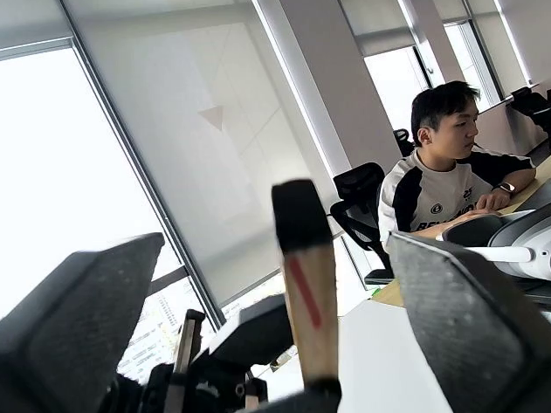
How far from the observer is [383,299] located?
26.05 inches

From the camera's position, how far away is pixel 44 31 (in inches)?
49.89

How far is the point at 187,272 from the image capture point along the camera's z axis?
4.673 feet

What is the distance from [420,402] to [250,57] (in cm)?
188.8

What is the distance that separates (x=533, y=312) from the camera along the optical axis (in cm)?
5.1

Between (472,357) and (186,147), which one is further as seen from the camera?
(186,147)

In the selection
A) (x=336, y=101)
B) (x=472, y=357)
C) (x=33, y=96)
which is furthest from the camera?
(x=336, y=101)

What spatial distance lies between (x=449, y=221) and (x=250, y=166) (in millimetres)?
1087

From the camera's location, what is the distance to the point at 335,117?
64.75 inches

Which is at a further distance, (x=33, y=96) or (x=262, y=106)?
(x=262, y=106)

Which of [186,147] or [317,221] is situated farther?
[186,147]

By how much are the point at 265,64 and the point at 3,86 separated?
1.36 metres

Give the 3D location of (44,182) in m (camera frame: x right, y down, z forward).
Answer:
(-1.071, -0.108, 1.227)

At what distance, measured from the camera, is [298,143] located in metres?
1.82

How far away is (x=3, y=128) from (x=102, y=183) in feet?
1.49

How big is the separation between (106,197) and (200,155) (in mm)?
524

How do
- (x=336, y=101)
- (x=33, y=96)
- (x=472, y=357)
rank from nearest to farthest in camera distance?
(x=472, y=357)
(x=33, y=96)
(x=336, y=101)

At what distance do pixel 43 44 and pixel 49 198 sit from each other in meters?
0.73

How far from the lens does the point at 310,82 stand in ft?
5.39

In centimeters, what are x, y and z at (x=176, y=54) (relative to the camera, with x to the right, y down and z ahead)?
(-55.6, -85.4, 154.6)

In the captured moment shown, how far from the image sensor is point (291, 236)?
0.248 feet

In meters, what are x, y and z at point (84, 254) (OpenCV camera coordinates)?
(-0.046, 0.012, 0.064)

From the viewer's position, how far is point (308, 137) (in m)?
1.86
